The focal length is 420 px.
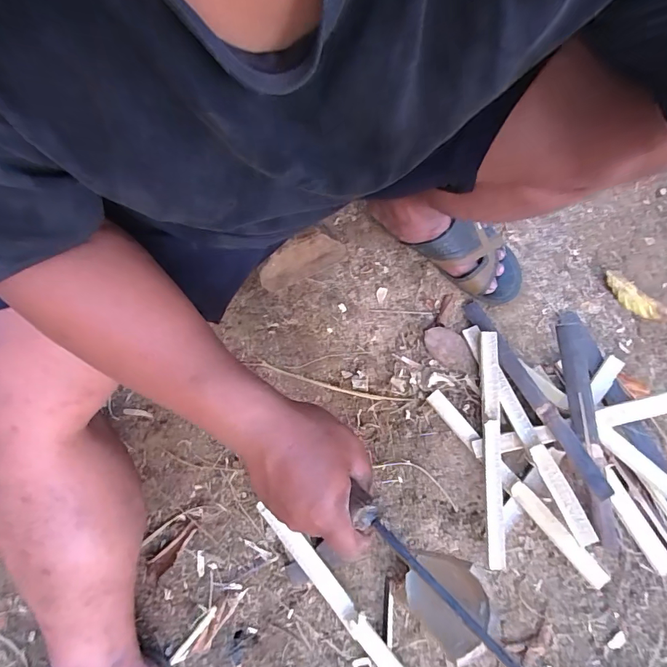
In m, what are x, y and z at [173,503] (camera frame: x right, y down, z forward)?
(-0.229, 0.244, 0.604)

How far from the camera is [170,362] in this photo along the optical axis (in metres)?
0.30

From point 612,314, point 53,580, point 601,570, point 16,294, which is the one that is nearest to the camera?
point 16,294

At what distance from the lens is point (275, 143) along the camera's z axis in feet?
0.85

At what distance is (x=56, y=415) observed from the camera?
0.40 metres

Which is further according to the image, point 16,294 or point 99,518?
point 99,518

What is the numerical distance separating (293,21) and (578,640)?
2.487 feet

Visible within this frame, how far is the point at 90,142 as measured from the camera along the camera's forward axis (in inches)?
8.28

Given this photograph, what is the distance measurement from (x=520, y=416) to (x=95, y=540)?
54.8 centimetres

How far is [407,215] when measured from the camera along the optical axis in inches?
23.67

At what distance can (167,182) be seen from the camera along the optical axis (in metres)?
0.26

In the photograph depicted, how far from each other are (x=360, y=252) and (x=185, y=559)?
0.53m

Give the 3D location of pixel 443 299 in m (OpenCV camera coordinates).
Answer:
(0.176, -0.054, 0.681)

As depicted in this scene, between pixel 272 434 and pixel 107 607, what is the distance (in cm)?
34.2

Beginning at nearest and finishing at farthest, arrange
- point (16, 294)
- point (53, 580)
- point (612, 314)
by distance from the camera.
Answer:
point (16, 294) → point (53, 580) → point (612, 314)

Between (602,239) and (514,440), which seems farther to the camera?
(602,239)

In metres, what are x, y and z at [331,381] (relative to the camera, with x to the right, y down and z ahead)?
(-0.003, 0.074, 0.647)

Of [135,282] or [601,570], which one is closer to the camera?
[135,282]

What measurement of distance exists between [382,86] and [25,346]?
0.36 meters

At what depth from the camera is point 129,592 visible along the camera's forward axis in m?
0.49

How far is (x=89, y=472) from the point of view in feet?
1.41

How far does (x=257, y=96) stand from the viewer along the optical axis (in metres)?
0.24

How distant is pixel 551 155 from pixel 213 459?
0.55 metres
